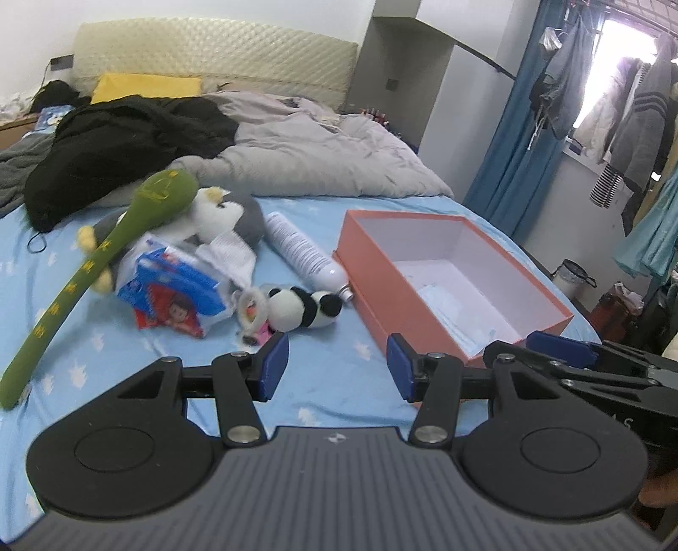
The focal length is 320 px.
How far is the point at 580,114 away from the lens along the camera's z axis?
3.972ft

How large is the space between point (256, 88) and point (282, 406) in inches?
74.05

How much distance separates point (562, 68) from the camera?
3.157 ft

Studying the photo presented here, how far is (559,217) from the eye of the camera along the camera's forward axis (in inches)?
77.00

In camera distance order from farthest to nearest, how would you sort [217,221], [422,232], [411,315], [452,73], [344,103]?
1. [344,103]
2. [452,73]
3. [422,232]
4. [217,221]
5. [411,315]

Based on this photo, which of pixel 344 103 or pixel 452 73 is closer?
pixel 452 73

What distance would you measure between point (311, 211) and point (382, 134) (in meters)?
0.748

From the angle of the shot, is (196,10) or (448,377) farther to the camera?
(196,10)

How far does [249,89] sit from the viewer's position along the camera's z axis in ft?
5.446

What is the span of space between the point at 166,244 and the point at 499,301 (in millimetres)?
611

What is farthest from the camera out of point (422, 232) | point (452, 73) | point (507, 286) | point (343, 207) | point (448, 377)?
point (452, 73)

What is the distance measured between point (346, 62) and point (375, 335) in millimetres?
1978

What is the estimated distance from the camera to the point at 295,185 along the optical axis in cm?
75.2

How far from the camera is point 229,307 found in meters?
0.399

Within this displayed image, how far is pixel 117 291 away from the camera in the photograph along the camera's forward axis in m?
0.339

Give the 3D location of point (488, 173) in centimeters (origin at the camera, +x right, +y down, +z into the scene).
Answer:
(122.8, -75.5, 231.7)

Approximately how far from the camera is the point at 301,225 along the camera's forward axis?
68.5 centimetres

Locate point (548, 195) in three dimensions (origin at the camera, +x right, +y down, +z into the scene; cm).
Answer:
(161.5, -54.6, 200.7)

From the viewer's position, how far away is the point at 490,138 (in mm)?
2193

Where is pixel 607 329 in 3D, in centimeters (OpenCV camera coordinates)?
(146.7, 34.5, 124.4)

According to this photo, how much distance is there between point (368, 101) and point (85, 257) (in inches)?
83.08

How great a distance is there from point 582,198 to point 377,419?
2317mm

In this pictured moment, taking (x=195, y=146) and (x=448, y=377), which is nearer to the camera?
(x=448, y=377)
